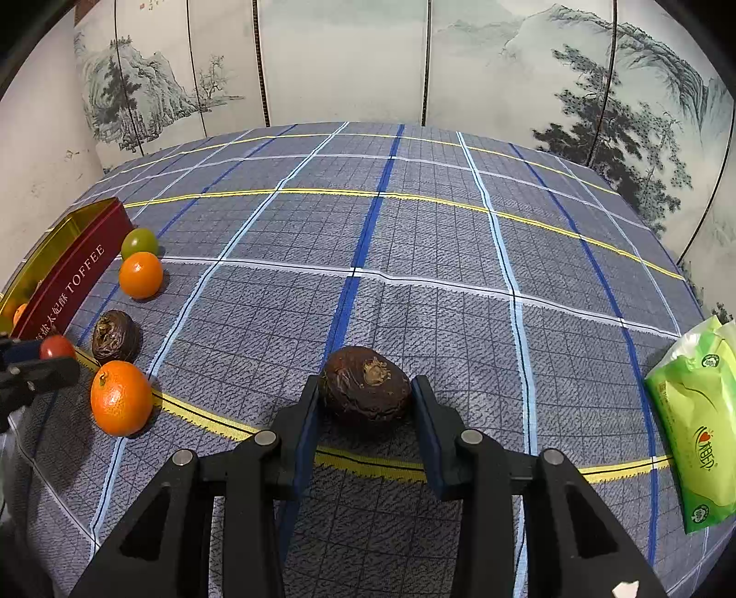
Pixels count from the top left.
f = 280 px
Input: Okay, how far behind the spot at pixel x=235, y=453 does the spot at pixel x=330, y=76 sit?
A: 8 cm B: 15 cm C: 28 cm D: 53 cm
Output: D
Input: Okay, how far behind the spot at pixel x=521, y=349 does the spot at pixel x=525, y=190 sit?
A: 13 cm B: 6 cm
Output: A
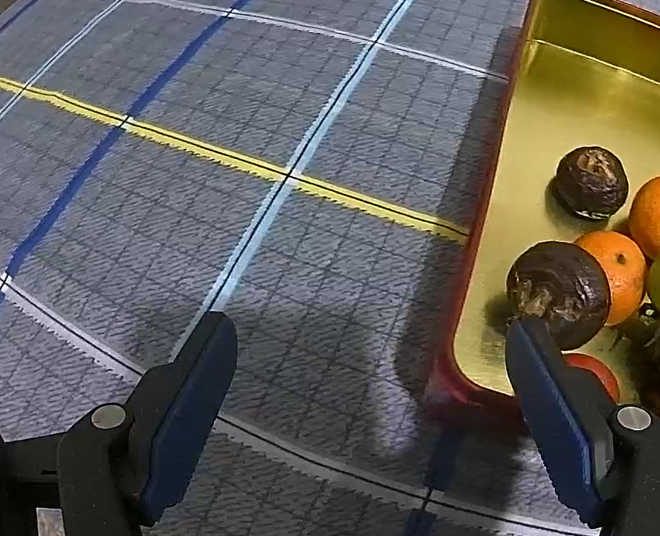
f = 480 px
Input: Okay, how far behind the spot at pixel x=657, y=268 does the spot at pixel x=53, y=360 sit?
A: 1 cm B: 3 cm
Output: B
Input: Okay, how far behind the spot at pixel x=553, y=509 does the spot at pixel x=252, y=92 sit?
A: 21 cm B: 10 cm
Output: B
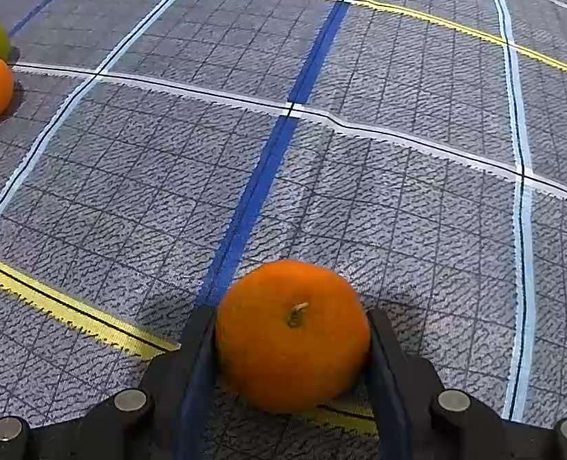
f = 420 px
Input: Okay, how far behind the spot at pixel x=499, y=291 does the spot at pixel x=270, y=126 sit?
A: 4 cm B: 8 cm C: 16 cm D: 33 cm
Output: A
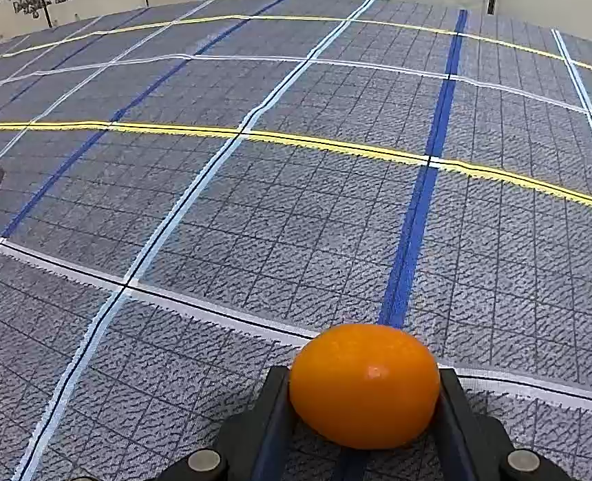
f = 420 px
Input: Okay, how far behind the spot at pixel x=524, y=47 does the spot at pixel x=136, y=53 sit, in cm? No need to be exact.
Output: 5 cm
